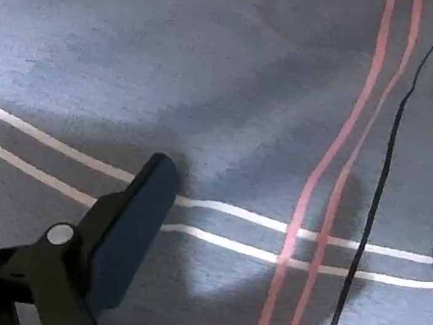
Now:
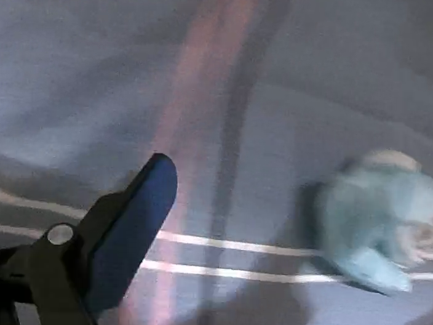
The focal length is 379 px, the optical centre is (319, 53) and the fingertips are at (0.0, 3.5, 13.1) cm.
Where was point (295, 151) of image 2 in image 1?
out of view
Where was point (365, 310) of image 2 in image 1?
out of view
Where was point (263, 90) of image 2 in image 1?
[423, 105]
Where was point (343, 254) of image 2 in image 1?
out of view
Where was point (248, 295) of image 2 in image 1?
[377, 298]
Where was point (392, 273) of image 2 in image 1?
out of view
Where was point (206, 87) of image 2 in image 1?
[376, 97]
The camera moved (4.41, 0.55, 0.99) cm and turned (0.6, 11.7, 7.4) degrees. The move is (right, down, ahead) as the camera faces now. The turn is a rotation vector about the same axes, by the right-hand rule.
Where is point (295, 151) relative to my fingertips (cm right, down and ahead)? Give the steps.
In image 1: out of view, so can't triangulate
Depth ≈ 18.0 cm
Right of the camera ≈ -1.2 cm
Down from the camera ≈ 4.8 cm
From the fingertips = (right, down, depth) - fingertips = (-1.2, 4.8, 18.0) - (0.0, 3.5, 13.1) = (-1.2, 1.3, 4.9) cm
Between the fingers? no
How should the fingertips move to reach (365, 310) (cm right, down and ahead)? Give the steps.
In image 1: out of view, so can't triangulate
Depth ≈ 17.0 cm
Right of the camera ≈ 2.5 cm
Down from the camera ≈ 13.9 cm
From the fingertips = (right, down, depth) - fingertips = (2.5, 13.9, 17.0) - (0.0, 3.5, 13.1) = (2.5, 10.4, 3.9) cm
Between the fingers? no
